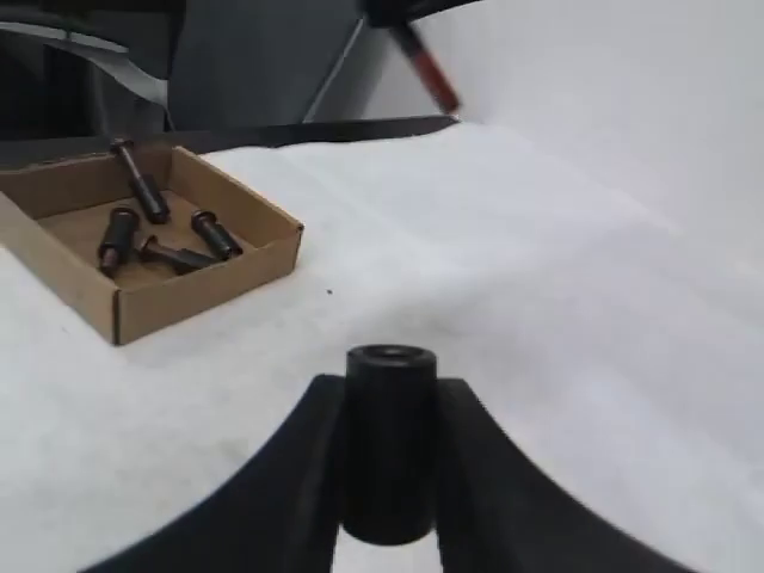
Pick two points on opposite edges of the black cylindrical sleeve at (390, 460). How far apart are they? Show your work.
Actual span ≈ 3.5 cm
Endpoints: (390, 345), (390, 544)
Apparent span = 544 - 345 = 199 px
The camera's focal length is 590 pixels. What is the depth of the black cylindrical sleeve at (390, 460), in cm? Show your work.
Distance = focal length * actual span / apparent span = 590 * 3.5 / 199 = 10.4 cm
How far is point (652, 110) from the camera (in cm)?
72.7
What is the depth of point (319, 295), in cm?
44.0
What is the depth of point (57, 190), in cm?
43.9
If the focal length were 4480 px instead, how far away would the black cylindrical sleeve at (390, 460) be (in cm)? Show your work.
Distance = focal length * actual span / apparent span = 4480 * 3.5 / 199 = 78.8 cm
